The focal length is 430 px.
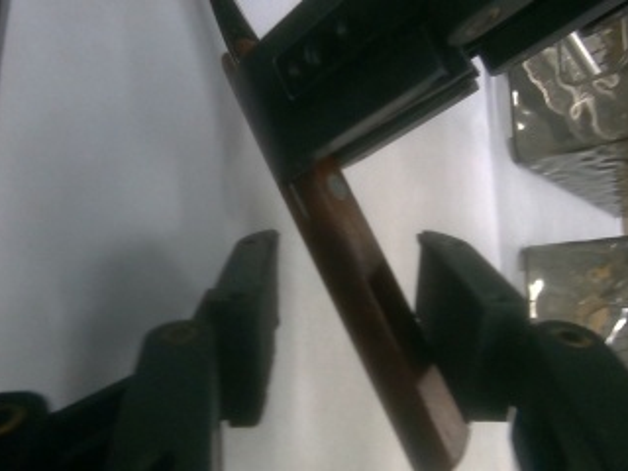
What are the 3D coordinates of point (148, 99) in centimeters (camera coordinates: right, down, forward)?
(-4.0, -3.3, 10.3)

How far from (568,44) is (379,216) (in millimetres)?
166

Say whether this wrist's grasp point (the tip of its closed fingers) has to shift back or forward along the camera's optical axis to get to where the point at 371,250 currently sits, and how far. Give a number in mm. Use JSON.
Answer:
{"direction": "back", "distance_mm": 24}

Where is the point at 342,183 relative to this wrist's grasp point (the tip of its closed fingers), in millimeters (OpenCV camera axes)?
(-2, -18, -22)

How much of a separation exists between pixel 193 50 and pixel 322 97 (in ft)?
0.190

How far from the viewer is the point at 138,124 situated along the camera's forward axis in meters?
0.100

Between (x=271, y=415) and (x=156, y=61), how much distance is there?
0.318 feet

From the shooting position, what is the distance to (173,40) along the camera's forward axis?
0.358ft

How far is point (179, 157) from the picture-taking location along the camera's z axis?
0.106 meters

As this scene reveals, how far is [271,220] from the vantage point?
0.124m

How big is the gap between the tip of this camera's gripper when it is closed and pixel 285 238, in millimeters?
22

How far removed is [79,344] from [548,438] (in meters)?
0.085

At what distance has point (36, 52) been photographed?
87 mm

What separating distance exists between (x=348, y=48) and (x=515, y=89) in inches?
8.82

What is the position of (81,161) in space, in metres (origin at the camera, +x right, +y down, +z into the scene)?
(-0.050, -0.016, 0.091)

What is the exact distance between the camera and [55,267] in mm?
85

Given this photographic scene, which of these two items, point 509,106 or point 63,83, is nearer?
point 63,83

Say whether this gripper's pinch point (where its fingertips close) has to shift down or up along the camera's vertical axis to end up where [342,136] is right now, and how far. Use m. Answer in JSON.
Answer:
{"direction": "up", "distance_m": 0.024}

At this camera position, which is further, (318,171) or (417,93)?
(318,171)

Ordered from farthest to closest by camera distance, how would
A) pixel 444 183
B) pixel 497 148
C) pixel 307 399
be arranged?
pixel 497 148 → pixel 444 183 → pixel 307 399

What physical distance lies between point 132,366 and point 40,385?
0.058ft

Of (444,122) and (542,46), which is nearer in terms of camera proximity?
(542,46)

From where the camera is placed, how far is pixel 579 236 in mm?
324

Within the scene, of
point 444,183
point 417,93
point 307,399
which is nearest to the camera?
point 417,93

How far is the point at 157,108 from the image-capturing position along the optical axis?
10.4 cm

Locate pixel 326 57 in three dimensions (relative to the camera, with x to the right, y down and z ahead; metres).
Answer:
(0.002, -0.029, 0.069)

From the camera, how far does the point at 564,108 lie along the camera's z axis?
0.231 metres
